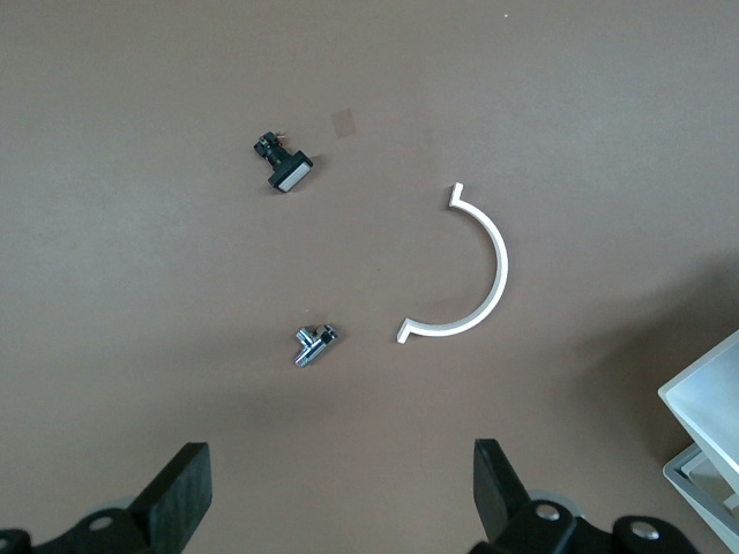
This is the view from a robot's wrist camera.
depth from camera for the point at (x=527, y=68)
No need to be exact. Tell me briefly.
About 50 cm from the camera.

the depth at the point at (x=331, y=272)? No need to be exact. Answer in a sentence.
It's 53 cm away.

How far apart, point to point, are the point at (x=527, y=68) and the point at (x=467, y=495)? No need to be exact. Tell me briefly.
About 51 cm, straight-line.

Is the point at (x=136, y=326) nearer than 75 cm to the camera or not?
yes

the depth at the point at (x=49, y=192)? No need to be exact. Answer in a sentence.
That's 53 cm.

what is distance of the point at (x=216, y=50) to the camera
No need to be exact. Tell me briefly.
About 51 cm.

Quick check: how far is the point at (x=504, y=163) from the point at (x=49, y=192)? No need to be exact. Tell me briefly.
Approximately 54 cm.

